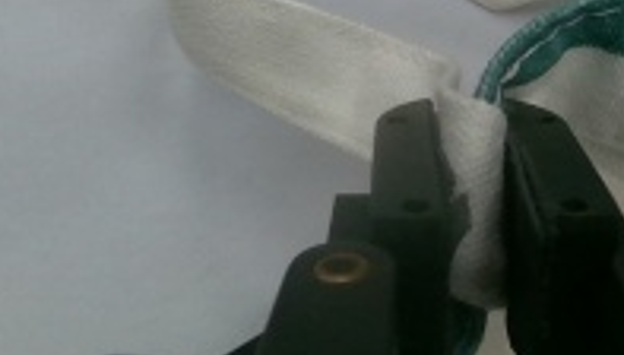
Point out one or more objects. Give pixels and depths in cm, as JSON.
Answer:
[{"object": "white fabric", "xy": [479, 194], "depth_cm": 9.2}]

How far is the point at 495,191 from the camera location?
0.303ft

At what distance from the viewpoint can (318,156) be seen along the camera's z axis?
175 millimetres

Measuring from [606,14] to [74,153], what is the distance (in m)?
0.127

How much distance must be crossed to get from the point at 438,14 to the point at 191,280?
94mm

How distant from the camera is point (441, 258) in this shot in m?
0.079

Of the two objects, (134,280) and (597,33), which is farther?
(134,280)

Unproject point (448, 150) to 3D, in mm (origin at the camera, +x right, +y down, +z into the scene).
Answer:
(19, -4, 94)

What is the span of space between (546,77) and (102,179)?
0.352ft

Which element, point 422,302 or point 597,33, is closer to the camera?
point 422,302

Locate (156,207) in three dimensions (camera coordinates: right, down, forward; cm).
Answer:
(-3.7, 0.7, 17.3)

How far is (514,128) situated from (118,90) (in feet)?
0.376

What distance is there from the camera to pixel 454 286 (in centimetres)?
9.3

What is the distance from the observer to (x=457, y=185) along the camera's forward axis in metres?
0.092

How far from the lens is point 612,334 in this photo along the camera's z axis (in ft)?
0.239

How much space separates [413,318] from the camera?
81mm

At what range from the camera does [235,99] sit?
0.178m

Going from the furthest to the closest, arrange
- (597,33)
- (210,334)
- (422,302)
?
(210,334) → (597,33) → (422,302)
